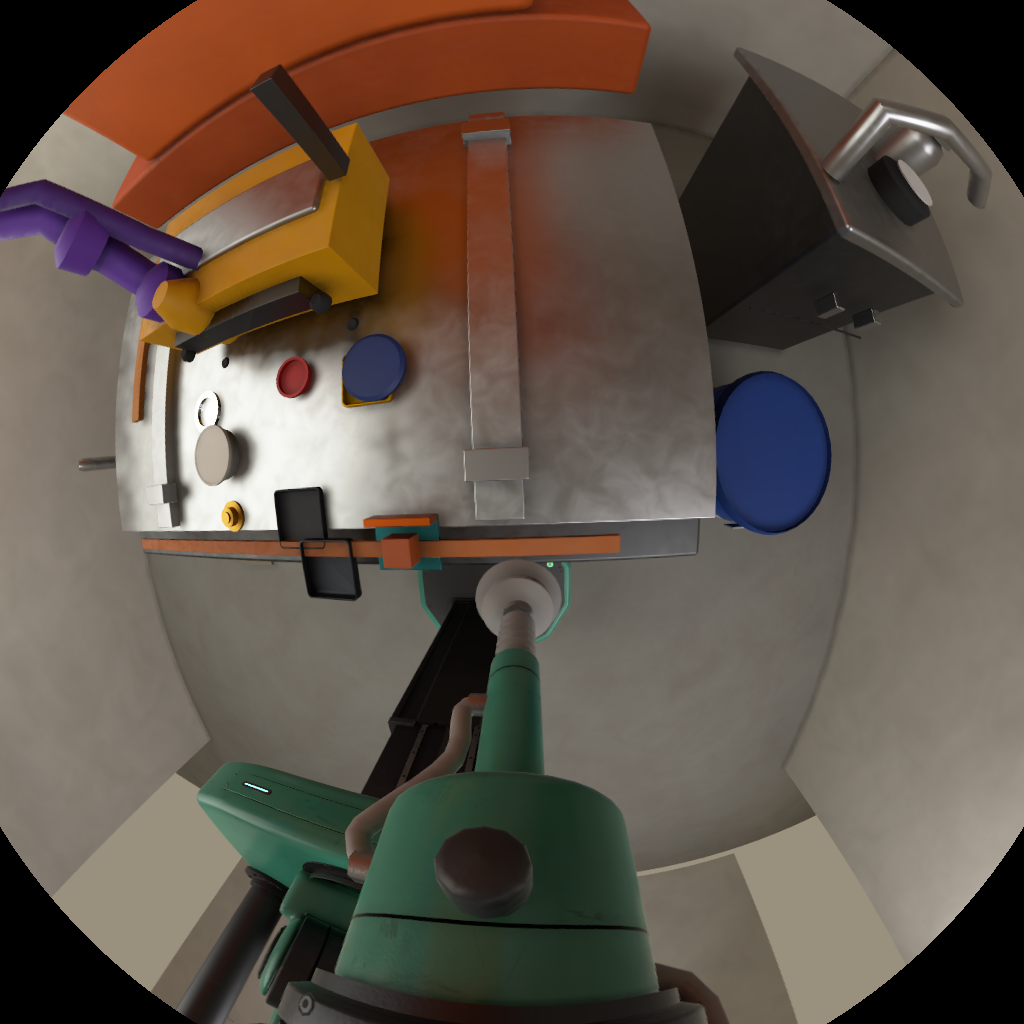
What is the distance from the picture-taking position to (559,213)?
523 millimetres

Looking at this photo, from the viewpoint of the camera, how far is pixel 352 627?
157.4 cm

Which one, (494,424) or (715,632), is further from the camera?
(715,632)

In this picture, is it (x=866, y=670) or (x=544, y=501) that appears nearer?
(x=544, y=501)

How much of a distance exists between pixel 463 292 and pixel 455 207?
8.36 inches

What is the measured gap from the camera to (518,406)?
21.93 inches

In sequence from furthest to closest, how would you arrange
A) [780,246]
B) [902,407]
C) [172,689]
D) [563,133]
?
[172,689], [902,407], [780,246], [563,133]

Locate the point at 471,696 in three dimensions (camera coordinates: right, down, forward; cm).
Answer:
(-1.3, 5.8, 10.4)

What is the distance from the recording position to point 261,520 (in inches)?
25.55

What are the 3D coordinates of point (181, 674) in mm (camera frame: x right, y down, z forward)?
(-2600, 1279, 1795)

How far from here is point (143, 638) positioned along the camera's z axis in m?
1.507

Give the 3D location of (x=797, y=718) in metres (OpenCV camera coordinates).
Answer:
(1.811, 1.310, 1.525)

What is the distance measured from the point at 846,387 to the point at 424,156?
6.818 feet

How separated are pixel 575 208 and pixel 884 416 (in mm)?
1762

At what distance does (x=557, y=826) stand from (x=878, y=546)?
2.130 metres

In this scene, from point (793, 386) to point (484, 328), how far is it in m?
0.871

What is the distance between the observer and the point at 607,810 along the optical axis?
49mm

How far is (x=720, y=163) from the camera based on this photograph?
65.8cm

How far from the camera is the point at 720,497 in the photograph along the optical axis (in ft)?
2.702

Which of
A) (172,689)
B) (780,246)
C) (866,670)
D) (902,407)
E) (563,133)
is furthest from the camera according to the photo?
(172,689)

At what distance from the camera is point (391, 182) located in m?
0.523

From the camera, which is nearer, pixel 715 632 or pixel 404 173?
pixel 404 173

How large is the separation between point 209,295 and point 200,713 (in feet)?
10.572
